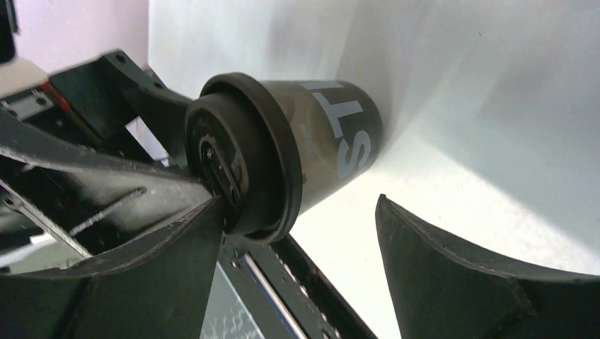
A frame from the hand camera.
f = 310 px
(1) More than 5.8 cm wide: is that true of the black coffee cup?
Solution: Yes.
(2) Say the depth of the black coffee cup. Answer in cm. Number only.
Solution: 13.6
